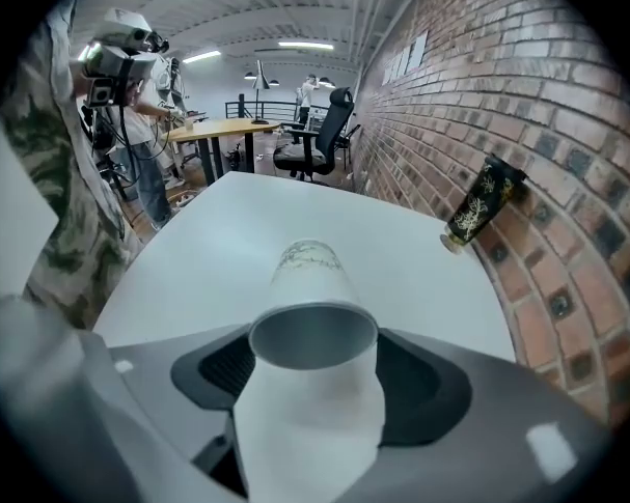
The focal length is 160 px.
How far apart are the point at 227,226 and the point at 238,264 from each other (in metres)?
0.074

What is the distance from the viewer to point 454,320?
162mm

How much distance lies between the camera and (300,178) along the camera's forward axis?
161.9cm

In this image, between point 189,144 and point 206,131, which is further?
point 189,144

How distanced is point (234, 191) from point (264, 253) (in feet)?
0.561

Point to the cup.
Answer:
[307,288]

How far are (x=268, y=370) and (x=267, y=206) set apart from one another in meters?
0.230

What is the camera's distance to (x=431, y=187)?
1.591ft

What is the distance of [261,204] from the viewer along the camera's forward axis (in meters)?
0.254

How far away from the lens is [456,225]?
0.269 meters

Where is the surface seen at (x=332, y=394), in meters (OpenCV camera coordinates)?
(0.014, 0.124, 0.106)

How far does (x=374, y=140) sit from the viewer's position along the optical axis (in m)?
1.384

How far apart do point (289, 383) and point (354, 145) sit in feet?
11.281

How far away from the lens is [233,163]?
5.354ft

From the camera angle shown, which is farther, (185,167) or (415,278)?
(185,167)

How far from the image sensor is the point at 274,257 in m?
0.190

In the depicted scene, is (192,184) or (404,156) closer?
(404,156)

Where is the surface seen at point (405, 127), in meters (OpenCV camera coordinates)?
(0.547, -0.764, 0.721)
